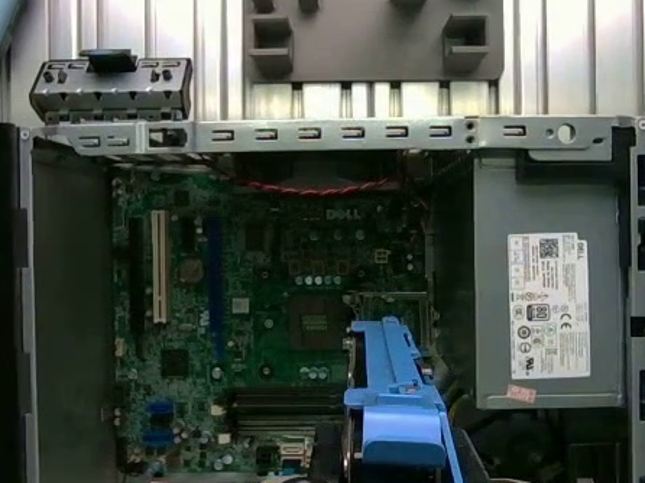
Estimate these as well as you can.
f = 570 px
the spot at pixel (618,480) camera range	29.8 centimeters
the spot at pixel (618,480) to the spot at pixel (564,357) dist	7.2 centimeters
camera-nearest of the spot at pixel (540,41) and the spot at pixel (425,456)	The spot at pixel (425,456)
